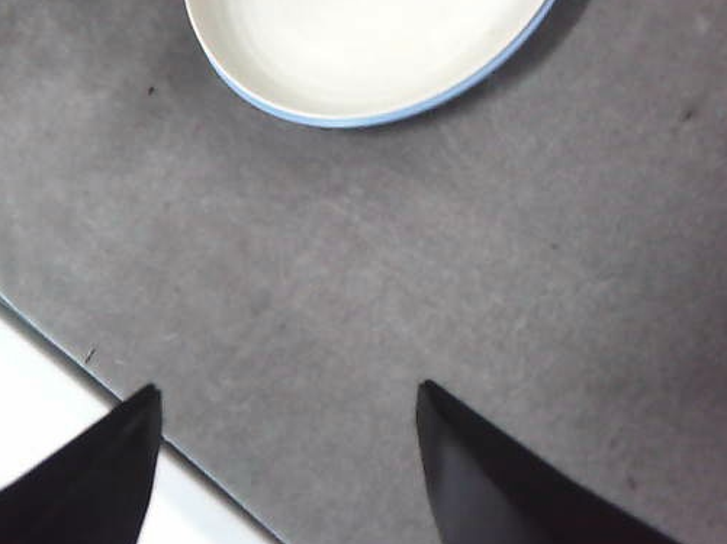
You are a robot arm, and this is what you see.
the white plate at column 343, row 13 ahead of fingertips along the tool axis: 26.8cm
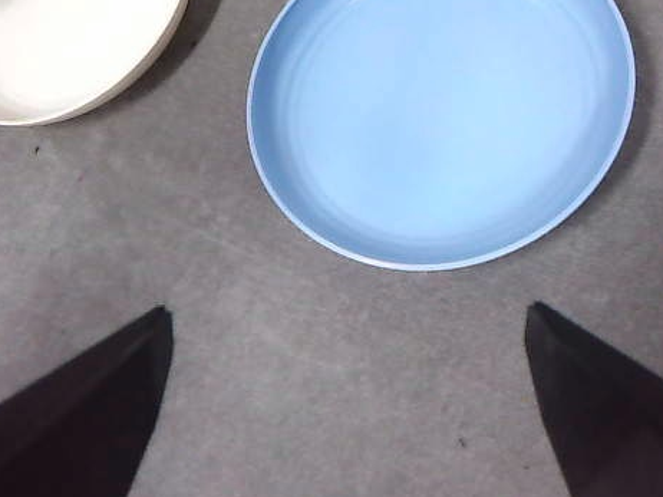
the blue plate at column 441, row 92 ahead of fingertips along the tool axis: 24.3cm
